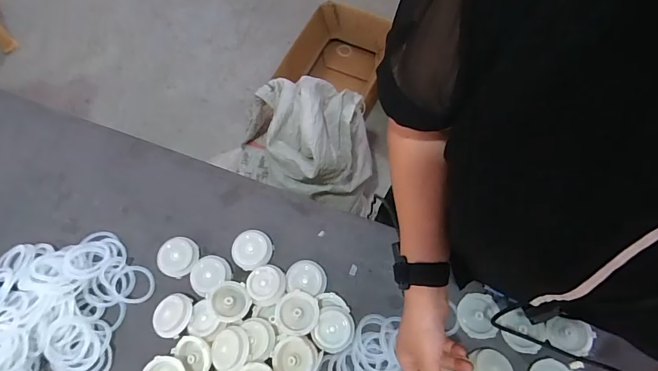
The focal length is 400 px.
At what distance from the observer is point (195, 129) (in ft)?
4.902

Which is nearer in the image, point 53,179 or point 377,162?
point 53,179

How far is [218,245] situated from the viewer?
2.008 feet

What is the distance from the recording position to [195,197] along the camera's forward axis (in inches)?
25.18

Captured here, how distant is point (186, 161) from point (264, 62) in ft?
3.969

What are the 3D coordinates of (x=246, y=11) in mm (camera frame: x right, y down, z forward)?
(-383, -808, 1858)

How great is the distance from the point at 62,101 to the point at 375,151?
4.163ft

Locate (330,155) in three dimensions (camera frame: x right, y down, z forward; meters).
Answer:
(0.003, -0.063, 0.835)

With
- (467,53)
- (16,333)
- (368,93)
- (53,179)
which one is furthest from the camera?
(368,93)

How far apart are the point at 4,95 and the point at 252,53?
114.9 cm

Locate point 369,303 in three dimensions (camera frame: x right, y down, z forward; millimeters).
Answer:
(58, 169, 576)

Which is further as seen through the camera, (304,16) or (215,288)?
(304,16)

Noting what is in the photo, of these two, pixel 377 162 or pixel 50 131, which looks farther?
pixel 377 162

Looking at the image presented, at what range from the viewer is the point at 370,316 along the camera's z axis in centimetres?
56.4

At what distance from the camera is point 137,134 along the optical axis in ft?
5.114

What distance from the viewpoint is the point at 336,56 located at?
5.492 ft

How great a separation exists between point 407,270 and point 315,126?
452 millimetres

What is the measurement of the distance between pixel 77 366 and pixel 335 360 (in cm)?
35.1

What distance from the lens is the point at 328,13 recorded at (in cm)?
153.5

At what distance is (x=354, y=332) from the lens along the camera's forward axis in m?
0.554

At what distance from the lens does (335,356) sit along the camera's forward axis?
542 millimetres

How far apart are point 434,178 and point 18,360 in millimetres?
568

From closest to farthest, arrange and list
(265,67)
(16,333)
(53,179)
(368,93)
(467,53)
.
(467,53) < (16,333) < (53,179) < (368,93) < (265,67)
